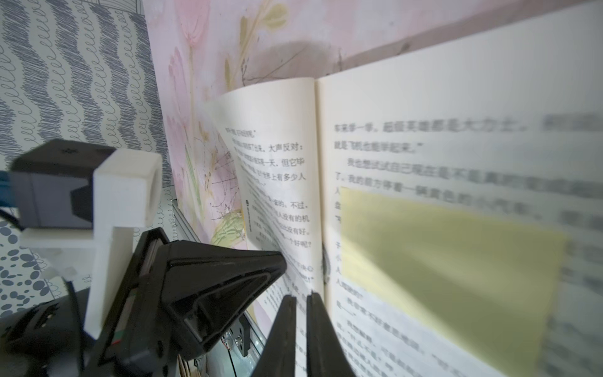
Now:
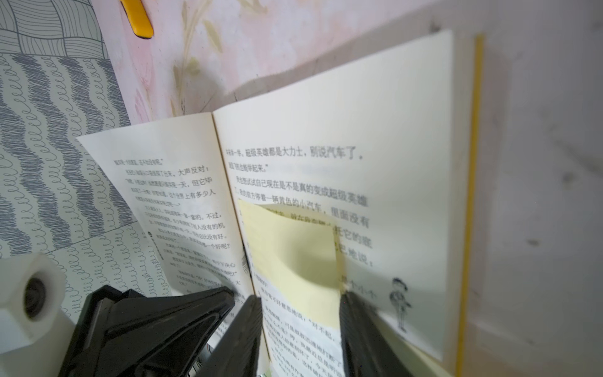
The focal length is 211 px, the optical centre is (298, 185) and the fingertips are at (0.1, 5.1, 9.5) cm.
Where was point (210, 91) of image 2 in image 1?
[296, 48]
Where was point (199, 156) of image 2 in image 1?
[296, 130]
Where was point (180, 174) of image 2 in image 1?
[270, 150]
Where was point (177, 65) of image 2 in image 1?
[247, 16]
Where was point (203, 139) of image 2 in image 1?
[303, 110]
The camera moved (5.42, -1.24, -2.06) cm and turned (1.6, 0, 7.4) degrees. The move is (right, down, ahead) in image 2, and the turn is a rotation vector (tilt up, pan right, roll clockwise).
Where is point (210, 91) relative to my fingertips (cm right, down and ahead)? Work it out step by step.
In image 1: (296, 48)
Lens distortion: small
With the camera's turn undone = (296, 48) rotated by (-1.6, 0, -7.4) degrees = (279, 58)
Disparity in x = 279 - 210 = 69 px
Pixels from centre = 279 - 298 = -19 px
Depth = (focal length * move right - pixels from centre * move ahead) / disparity = (211 * 5.42 - (-19) * (-2.06)) / 69 = (1143.62 - 39.14) / 69 = 1104.48 / 69 = 16.0 cm
Right of the camera ~ -6.6 cm
Down from the camera ~ -6.5 cm
From the fingertips = (right, down, depth) - fingertips = (-6.6, -6.5, 16.0) - (0.1, 5.1, 9.5) = (-6.7, -11.6, 6.5) cm
Between the fingers? no
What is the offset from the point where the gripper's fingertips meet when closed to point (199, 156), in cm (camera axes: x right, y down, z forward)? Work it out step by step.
In image 1: (296, 130)
Lens distortion: small
With the camera's turn undone = (296, 130) rotated by (-1.6, 0, -7.4) degrees = (289, 137)
Disparity in x = 289 - 199 = 90 px
Pixels from centre = 289 - 298 = -9 px
Depth = (focal length * move right - pixels from centre * move ahead) / disparity = (211 * 5.42 - (-9) * (-2.06)) / 90 = (1143.62 - 18.54) / 90 = 1125.08 / 90 = 12.5 cm
Right of the camera = (x - centre x) * depth / focal length = (199 - 298) * 12.5 / 211 = -5.9 cm
Down from the camera = (y - centre y) * depth / focal length = (156 - 185) * 12.5 / 211 = -1.7 cm
From the fingertips = (right, down, depth) - fingertips = (-5.9, -1.7, 12.5) - (0.1, 5.1, 9.5) = (-6.0, -6.8, 3.0) cm
Between the fingers? no
